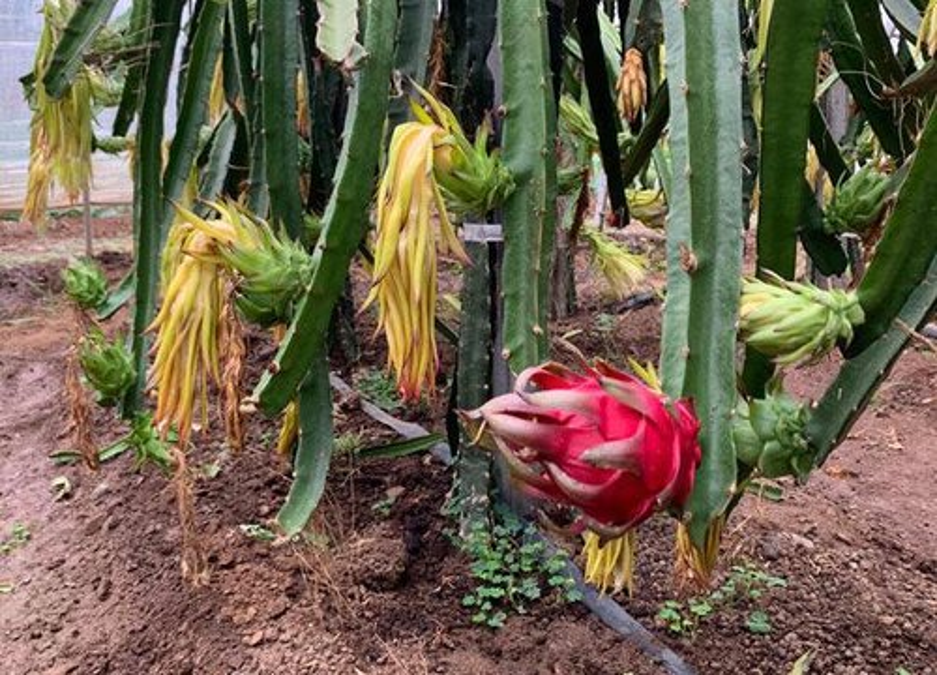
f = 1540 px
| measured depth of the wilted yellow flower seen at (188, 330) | 44.6 in |
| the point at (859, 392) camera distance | 38.9 in |
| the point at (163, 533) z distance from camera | 64.3 in |
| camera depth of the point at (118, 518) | 66.8 in |
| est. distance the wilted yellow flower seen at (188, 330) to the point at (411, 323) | 7.3 in |
